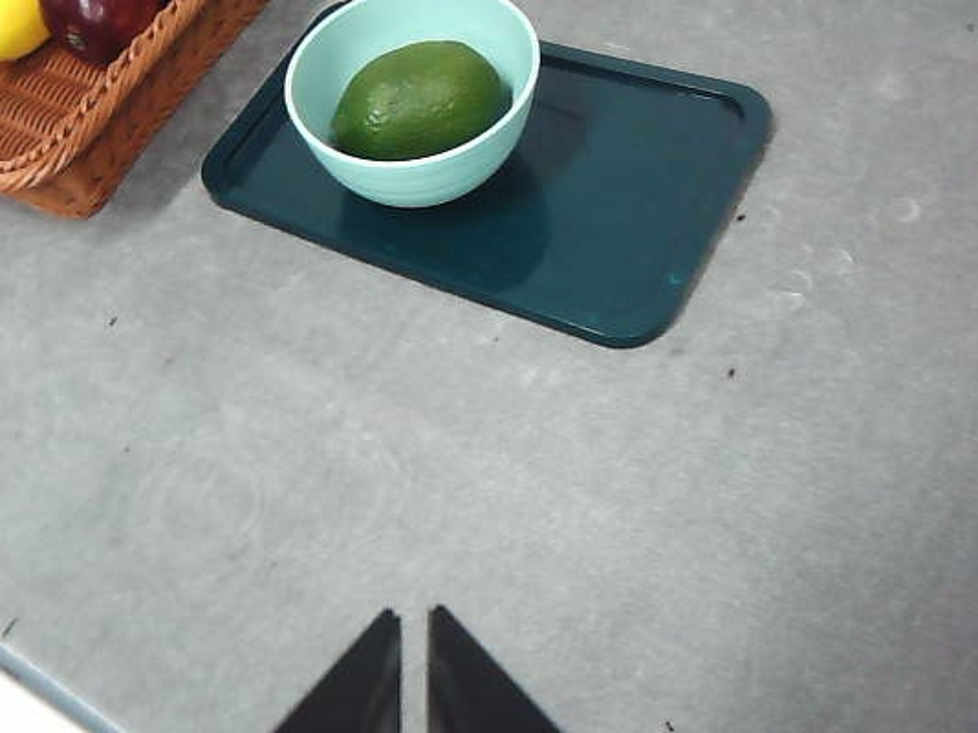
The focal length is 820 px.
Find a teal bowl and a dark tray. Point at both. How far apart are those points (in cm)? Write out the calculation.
Teal bowl: at (365, 28), depth ≈ 40.7 cm
Dark tray: at (585, 239), depth ≈ 39.6 cm
Offset across the image ≈ 15.0 cm
Depth offset = 40.7 - 39.6 = 1.1 cm
Straight-line distance = √(offset across the image² + depth offset²) = √(15.0² + 1.1²) = 15.0 cm
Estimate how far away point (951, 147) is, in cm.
39.1
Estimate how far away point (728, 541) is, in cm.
32.4
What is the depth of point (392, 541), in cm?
34.6
